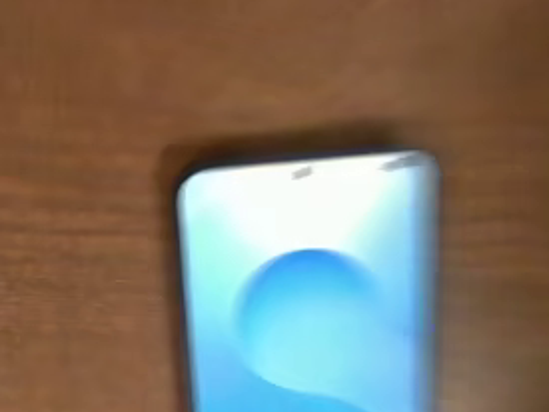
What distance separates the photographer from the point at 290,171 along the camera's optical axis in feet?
0.639

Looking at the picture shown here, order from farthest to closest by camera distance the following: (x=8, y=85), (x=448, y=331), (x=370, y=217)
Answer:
(x=448, y=331) → (x=370, y=217) → (x=8, y=85)

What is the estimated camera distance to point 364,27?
0.203 meters

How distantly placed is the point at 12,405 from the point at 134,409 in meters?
0.040

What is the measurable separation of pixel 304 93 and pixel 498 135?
0.206 ft

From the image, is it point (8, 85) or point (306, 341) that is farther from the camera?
point (306, 341)

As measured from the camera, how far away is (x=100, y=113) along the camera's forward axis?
188 millimetres

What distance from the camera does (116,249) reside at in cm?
19.5

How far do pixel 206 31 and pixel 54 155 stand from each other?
57 mm

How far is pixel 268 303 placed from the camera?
0.653ft

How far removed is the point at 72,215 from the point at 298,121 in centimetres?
7.4

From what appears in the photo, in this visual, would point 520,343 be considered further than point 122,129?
Yes

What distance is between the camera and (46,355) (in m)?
0.194

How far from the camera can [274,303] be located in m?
0.199

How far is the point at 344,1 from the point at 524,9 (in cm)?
5.5

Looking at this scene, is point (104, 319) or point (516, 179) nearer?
point (104, 319)

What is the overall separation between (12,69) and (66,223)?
48 millimetres

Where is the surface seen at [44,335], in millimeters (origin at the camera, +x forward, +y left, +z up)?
(193, 72, -40)

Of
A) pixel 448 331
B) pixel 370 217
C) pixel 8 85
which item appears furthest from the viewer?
pixel 448 331

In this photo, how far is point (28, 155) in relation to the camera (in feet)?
0.605

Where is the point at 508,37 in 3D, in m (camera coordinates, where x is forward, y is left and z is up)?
(0.214, -0.068, 0.050)

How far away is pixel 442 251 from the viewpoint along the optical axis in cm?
22.0

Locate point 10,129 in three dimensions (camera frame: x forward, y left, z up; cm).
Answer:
(18.2, 7.7, 2.3)
